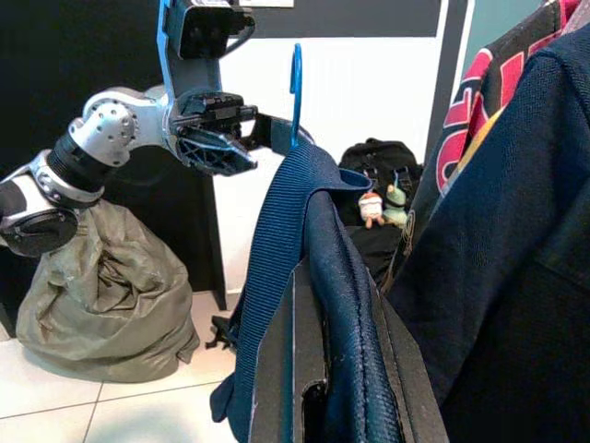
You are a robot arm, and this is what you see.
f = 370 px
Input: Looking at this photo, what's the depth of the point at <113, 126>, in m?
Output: 0.338 m.
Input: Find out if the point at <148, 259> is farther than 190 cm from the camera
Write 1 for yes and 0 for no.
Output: 0
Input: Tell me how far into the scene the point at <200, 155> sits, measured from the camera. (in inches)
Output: 12.0 in.
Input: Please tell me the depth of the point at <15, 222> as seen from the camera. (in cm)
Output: 34.6 cm.
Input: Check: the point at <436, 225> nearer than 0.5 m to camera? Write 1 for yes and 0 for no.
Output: 1
